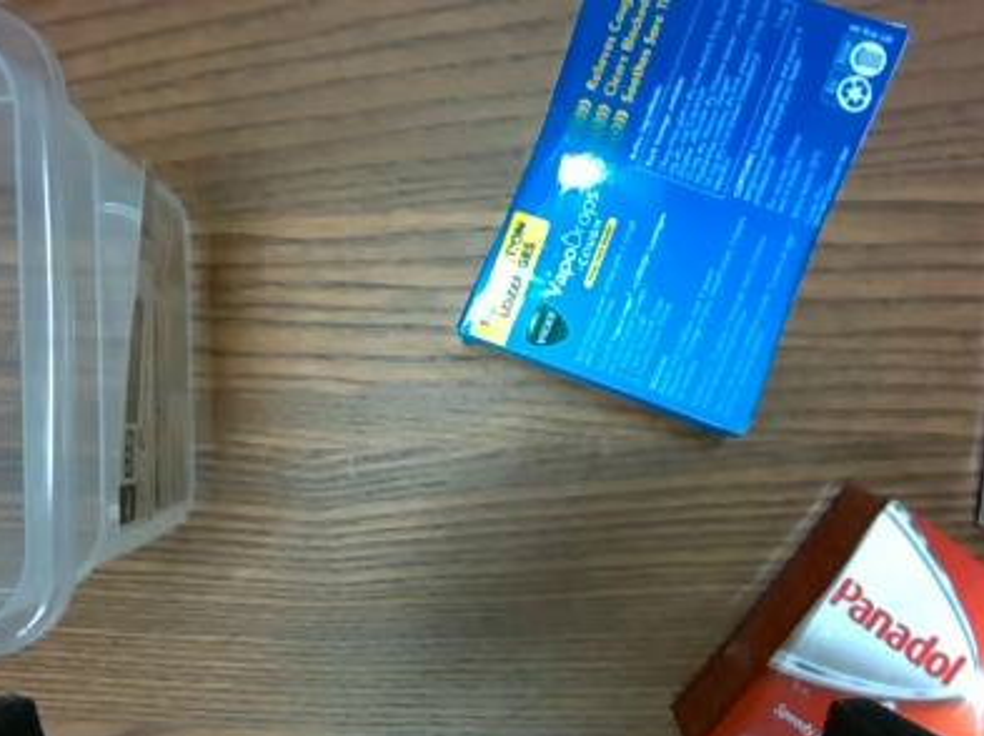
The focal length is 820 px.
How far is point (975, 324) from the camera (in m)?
0.232
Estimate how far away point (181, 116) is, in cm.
25.8
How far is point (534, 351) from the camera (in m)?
0.219
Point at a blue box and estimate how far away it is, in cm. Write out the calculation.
Pixel: (717, 96)
Edge pixels: (543, 128), (816, 233)
Size in pixels = √((816 − 543)² + (233 − 128)²) = 292 px
Actual size ≈ 7.6 cm
Distance = focal length × actual size ÷ size in pixels = 820 × 7.6 ÷ 292 = 21.3 cm
